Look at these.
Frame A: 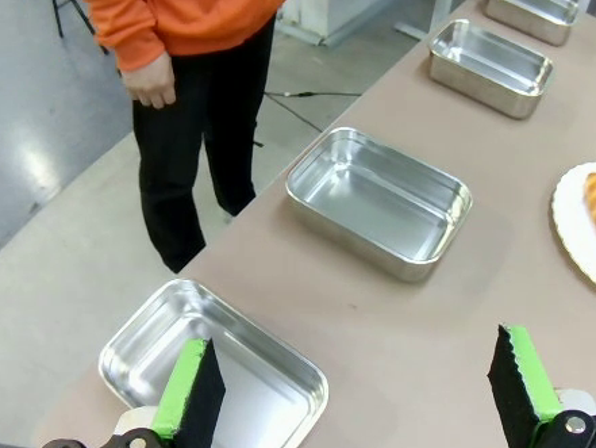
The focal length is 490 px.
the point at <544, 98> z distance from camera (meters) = 0.690
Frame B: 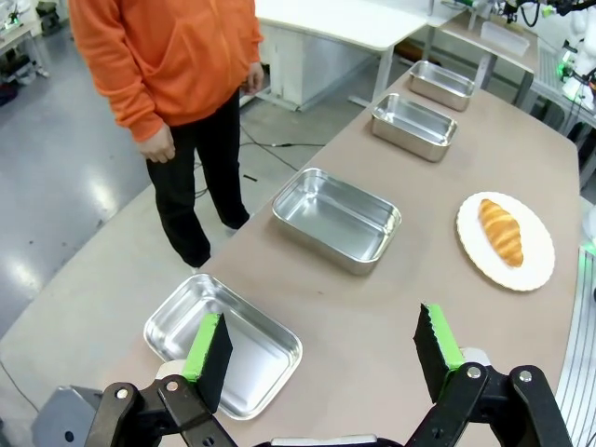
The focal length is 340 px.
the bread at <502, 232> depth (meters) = 0.530
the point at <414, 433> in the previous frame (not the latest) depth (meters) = 0.414
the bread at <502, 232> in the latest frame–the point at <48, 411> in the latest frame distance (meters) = 1.221
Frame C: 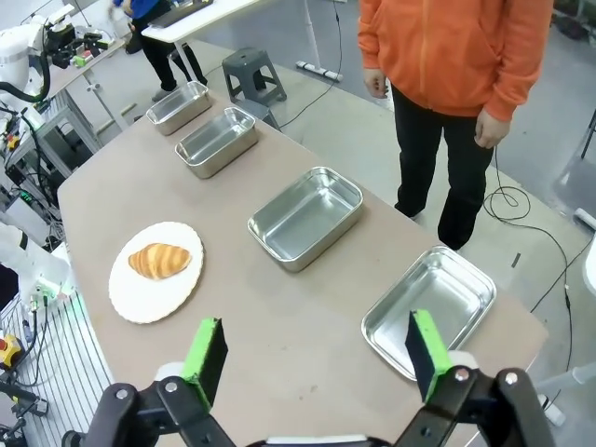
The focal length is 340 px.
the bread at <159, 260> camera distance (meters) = 0.593
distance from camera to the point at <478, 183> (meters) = 1.038
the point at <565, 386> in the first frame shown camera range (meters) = 0.431
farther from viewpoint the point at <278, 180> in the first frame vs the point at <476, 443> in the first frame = point at <278, 180> in the first frame
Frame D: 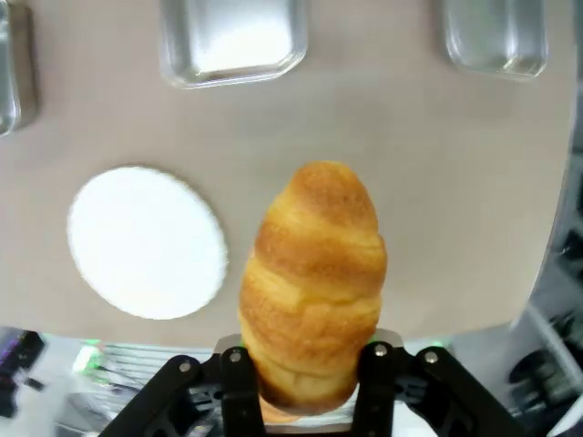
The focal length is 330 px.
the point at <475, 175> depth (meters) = 0.356
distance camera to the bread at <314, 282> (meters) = 0.093
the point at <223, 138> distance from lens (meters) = 0.345
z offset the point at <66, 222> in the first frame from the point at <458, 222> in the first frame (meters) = 1.139
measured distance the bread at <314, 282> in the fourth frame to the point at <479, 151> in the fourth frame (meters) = 0.348
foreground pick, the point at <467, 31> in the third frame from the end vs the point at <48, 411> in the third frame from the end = point at <48, 411> in the third frame from the end
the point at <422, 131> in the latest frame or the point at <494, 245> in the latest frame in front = point at <422, 131> in the latest frame
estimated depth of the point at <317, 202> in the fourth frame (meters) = 0.094
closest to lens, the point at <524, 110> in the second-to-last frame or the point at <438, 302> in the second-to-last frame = point at <438, 302> in the second-to-last frame
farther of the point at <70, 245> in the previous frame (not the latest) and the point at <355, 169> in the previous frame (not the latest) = point at <355, 169> in the previous frame (not the latest)
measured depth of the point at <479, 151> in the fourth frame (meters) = 0.343
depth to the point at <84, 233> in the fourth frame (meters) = 0.386
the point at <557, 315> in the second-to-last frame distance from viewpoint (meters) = 1.142
